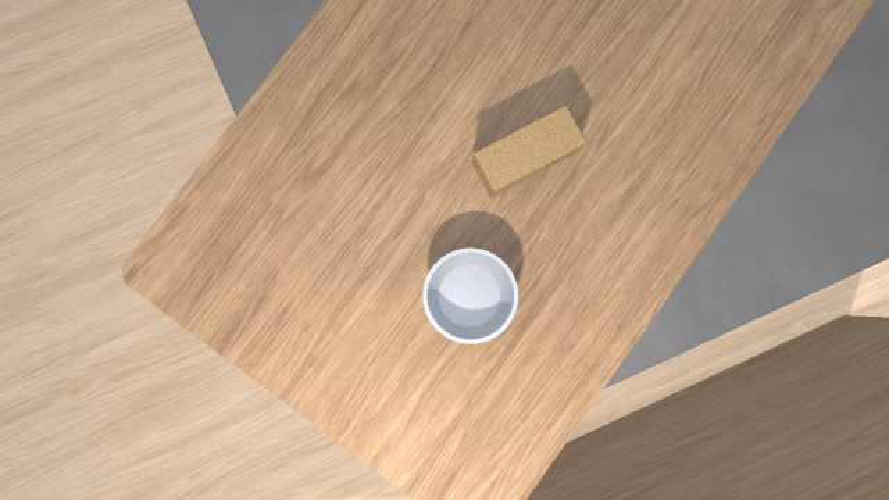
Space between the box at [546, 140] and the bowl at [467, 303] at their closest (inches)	2 inches
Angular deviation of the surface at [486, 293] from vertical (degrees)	90 deg
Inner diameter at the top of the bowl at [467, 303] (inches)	3 inches
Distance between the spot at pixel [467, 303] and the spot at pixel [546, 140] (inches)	6 inches
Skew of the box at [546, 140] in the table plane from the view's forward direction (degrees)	63 deg
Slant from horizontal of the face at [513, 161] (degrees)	0 deg
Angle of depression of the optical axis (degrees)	86 deg
